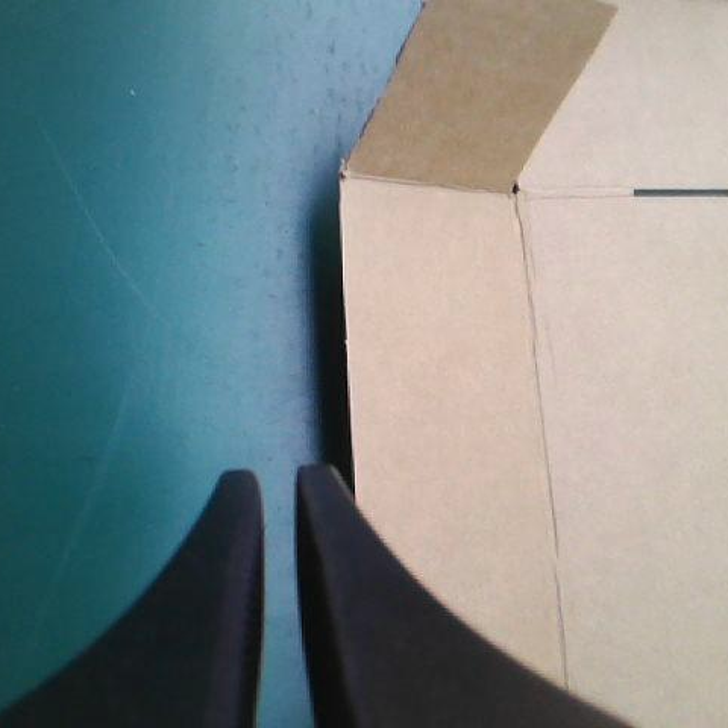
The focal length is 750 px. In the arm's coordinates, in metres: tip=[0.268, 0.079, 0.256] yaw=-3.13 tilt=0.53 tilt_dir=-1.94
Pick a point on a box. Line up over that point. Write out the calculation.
Box: pixel (552, 175)
Where the gripper would land: (177, 466)
Gap right in the image ≈ 0.181 m
Gap up in the image ≈ 0.131 m
Image right, in the arm's axes = (cos(yaw), sin(yaw)) = (cos(-3.13), sin(-3.13)) = (-1.000, -0.012)
Image up, in the arm's axes = (-sin(yaw), cos(yaw)) = (0.012, -1.000)
Move = gap right * image right + gap up * image up = 0.181 * (-1.000, -0.012) + 0.131 * (0.012, -1.000) = (-0.179, -0.133) m
Goal = tip + move = (0.268, 0.079) + (-0.179, -0.133) = (0.089, -0.054) m
Length of the move = sqrt((-0.179)^2 + (-0.133)^2) = 0.223 m
Lined up before the move (within 0.02 m)? 0.223 >= 0.02, so no
